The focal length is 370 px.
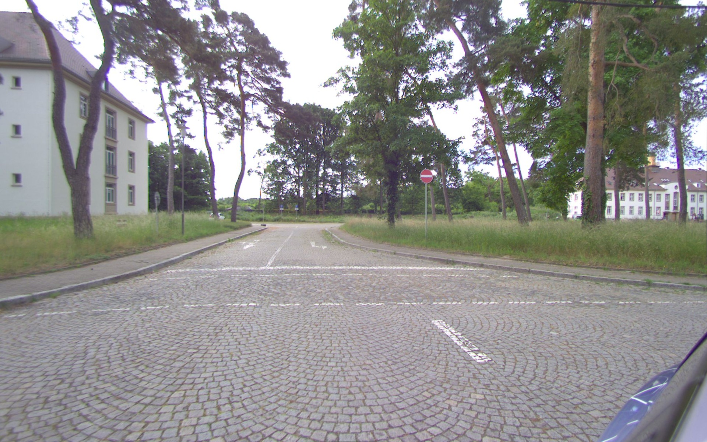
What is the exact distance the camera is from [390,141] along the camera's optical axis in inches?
713

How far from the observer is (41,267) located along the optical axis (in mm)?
8715

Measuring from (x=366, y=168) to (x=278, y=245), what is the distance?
8357 millimetres

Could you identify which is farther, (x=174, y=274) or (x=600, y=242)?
(x=600, y=242)

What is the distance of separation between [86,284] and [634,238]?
14.2 m

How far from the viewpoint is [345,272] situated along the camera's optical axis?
9398mm

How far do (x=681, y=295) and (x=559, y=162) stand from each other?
14239 mm

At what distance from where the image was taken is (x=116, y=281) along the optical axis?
850 cm

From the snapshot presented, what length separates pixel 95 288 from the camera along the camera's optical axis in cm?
755

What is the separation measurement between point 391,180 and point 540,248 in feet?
33.5

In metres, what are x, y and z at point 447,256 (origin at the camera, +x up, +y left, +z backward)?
(-1.34, -3.46, -12.75)

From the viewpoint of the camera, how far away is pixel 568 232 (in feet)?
39.1

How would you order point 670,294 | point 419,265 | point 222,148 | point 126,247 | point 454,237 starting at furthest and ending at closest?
point 222,148, point 454,237, point 126,247, point 419,265, point 670,294

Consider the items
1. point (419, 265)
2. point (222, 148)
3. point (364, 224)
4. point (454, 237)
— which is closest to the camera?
point (419, 265)

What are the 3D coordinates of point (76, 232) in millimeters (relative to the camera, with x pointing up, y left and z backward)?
(-503, 9234, -12411)

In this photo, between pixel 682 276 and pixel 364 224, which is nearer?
pixel 682 276

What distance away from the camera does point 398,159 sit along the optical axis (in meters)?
20.7

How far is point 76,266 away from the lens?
9.50m

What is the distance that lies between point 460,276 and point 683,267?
599cm

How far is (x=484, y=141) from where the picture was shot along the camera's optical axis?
58.7m

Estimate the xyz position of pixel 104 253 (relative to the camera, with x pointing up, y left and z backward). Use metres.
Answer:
(-1.08, 7.51, -11.26)

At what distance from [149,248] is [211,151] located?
29.5m

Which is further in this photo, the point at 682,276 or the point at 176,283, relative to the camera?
the point at 682,276
